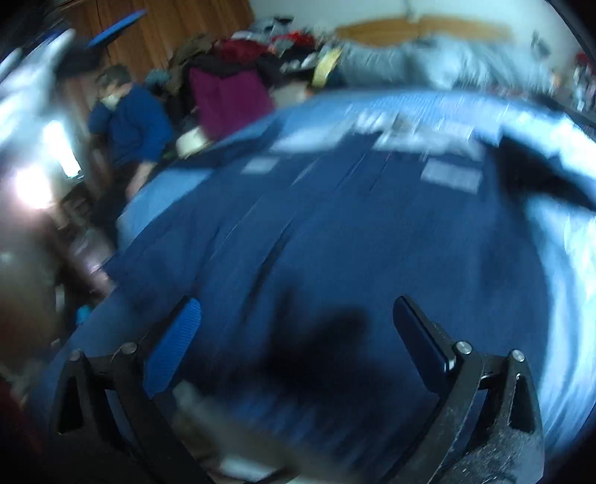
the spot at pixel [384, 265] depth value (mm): 140
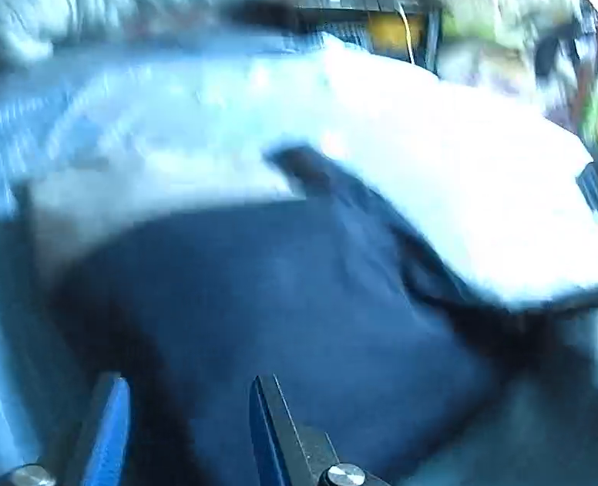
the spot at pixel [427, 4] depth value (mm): 1460
